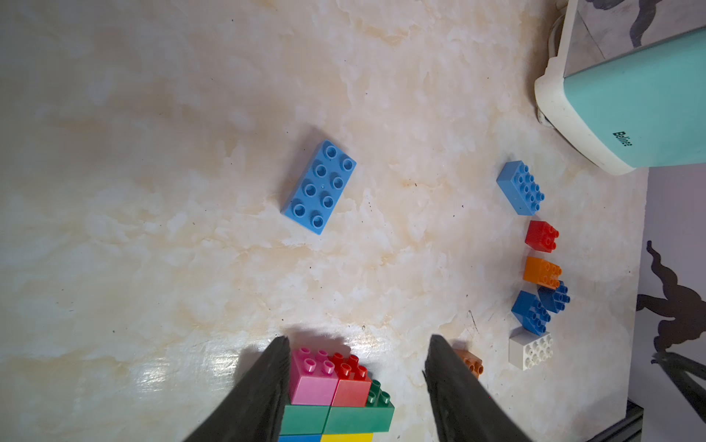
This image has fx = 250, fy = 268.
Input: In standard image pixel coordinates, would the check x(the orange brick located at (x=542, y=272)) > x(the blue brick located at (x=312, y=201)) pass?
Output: Yes.
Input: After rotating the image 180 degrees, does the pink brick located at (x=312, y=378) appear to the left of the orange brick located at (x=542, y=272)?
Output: No.
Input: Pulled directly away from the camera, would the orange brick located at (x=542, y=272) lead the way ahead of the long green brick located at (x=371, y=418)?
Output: Yes.
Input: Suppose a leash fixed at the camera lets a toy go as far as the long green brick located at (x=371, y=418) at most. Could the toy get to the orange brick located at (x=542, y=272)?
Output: No.
